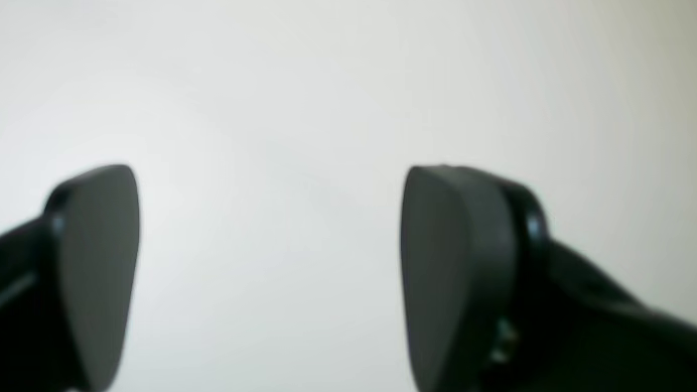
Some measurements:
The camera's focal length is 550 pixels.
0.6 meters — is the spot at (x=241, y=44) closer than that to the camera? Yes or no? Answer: Yes
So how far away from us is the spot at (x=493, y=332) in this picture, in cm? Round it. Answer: That's 8 centimeters.
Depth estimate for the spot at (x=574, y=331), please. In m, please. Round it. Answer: 0.07 meters or so.
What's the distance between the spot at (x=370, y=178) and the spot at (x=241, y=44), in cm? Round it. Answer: Approximately 10 centimeters.
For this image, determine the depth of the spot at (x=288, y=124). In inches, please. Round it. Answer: Around 11 inches.
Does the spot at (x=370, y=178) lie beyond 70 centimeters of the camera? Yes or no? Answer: No
